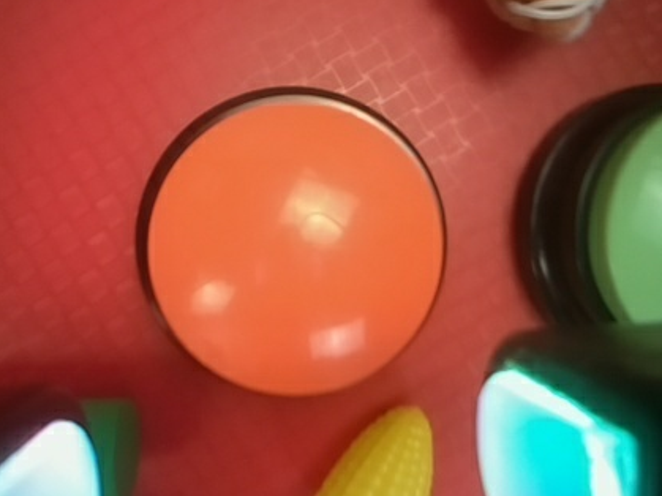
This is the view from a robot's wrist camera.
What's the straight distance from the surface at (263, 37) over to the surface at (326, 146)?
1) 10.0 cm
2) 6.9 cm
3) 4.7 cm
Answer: 3)
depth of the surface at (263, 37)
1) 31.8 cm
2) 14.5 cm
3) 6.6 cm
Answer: 2)
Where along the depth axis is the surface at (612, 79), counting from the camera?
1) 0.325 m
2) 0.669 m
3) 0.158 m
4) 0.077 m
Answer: 3)
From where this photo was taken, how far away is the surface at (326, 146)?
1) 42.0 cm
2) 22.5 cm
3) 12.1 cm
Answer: 3)
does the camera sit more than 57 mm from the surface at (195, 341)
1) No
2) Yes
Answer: 2)
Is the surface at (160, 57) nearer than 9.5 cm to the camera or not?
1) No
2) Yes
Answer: 1)
